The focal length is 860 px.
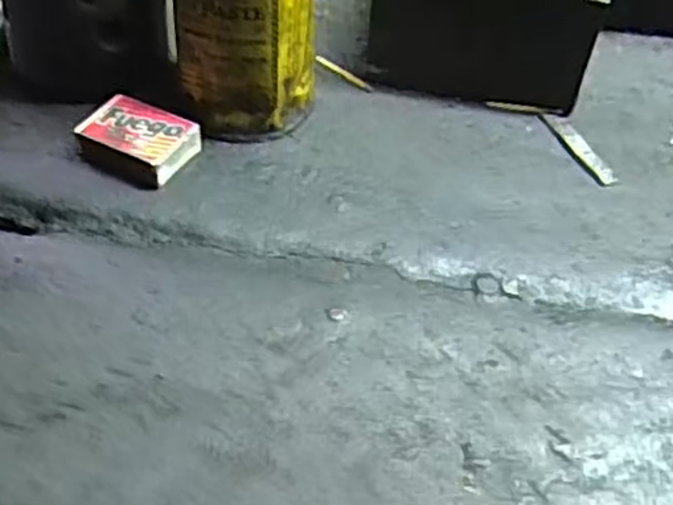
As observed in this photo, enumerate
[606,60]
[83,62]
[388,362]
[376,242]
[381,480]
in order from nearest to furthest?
[381,480] → [388,362] → [376,242] → [83,62] → [606,60]

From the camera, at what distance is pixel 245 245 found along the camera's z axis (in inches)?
15.91

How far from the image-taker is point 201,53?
1.384 feet

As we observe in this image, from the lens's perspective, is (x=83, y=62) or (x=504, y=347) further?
(x=83, y=62)

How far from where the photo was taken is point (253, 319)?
37.3 centimetres

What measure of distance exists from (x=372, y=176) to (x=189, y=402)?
155mm

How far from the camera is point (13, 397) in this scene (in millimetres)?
348

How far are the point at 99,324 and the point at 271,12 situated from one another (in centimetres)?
16.4

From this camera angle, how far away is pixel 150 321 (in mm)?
372

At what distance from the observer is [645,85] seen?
517 millimetres

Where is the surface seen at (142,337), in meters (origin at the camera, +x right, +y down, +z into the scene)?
(-0.083, 0.036, 0.367)

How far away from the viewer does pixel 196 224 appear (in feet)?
1.35

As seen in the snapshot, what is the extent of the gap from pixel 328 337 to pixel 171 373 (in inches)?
2.65

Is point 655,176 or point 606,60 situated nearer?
point 655,176

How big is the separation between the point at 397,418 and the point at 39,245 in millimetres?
188

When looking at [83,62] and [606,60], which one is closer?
[83,62]

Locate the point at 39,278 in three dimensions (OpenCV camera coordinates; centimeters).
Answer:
(-13.4, 1.2, 38.3)

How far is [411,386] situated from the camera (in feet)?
1.16

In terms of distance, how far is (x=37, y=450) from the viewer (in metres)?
0.34

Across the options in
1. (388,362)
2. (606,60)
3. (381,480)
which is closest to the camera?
(381,480)

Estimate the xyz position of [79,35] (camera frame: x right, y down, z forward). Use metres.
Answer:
(-0.134, -0.113, 0.441)

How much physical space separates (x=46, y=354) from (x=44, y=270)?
0.04 meters

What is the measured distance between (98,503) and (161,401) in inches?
1.88
